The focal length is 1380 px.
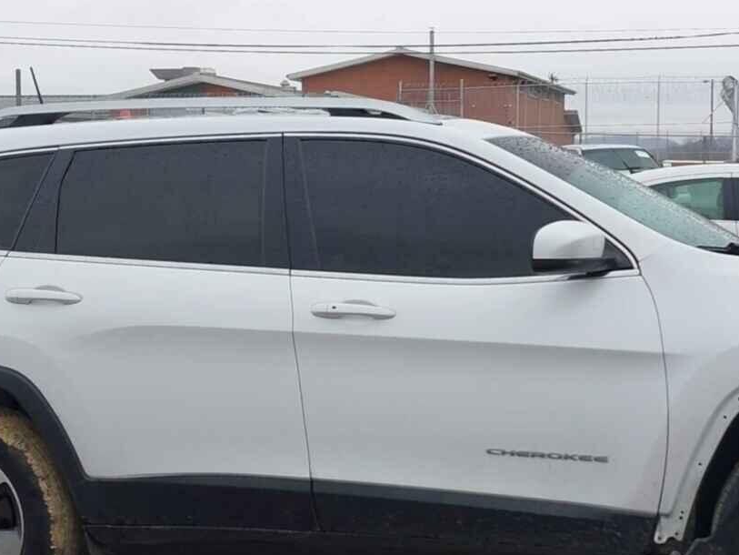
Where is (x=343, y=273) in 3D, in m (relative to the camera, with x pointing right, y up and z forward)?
(-0.09, 0.01, 4.67)

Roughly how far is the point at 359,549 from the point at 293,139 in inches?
76.6

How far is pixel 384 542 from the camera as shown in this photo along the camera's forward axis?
187 inches

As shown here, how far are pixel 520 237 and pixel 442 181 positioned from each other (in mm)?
343

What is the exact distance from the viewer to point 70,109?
5.36 meters

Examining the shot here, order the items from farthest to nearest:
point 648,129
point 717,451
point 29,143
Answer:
point 648,129 → point 29,143 → point 717,451

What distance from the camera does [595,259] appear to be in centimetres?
430

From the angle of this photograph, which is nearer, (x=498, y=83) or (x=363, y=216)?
(x=363, y=216)

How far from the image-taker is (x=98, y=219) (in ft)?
16.4

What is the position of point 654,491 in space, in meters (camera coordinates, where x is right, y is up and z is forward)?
(0.91, -0.68, 4.37)

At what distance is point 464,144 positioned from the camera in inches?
185

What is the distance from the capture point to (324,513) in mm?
4680

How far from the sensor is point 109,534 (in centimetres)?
496

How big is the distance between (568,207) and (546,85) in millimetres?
20828

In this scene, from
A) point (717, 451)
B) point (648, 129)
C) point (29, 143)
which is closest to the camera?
point (717, 451)

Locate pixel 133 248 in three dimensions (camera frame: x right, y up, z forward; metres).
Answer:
(-0.84, 0.10, 4.92)

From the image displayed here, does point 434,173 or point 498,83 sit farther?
point 498,83

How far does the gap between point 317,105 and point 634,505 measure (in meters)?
1.91

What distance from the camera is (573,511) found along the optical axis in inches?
174

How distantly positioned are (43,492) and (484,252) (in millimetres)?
1762

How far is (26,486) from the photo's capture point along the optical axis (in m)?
4.85

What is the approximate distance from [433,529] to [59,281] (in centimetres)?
158

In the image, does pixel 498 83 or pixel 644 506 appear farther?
pixel 498 83
